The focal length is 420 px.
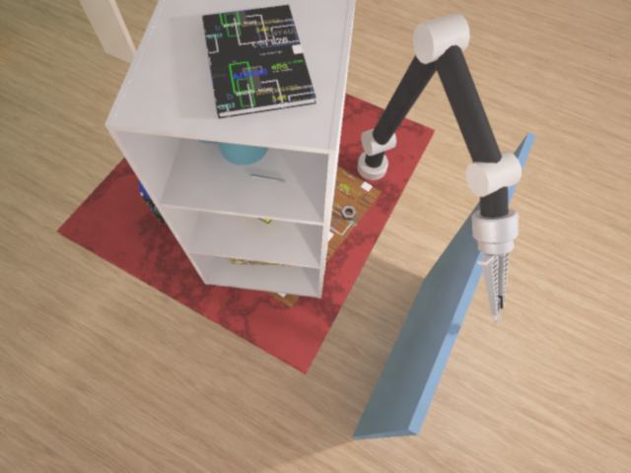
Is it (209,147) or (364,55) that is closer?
(209,147)

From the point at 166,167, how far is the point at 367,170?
1.869 ft

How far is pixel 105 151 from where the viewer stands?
7.548 ft

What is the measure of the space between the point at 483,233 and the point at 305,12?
0.450 metres

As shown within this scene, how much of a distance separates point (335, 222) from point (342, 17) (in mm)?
548

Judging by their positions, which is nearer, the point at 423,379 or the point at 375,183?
the point at 423,379

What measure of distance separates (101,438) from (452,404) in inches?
56.23

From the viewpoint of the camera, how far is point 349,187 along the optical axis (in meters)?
1.110

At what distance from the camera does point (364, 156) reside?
111.5 centimetres

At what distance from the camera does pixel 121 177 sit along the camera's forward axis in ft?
3.649

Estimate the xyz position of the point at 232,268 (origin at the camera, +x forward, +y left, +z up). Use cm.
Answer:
(99.5, 19.5, -7.5)

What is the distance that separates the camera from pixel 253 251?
0.819 metres

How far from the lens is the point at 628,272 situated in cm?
204.7

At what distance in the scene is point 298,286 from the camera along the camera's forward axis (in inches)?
38.56

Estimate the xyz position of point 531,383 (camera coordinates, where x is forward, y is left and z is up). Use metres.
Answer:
(1.812, -0.924, -0.629)

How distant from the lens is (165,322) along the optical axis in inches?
74.66

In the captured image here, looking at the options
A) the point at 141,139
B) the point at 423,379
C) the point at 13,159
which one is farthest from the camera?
the point at 13,159
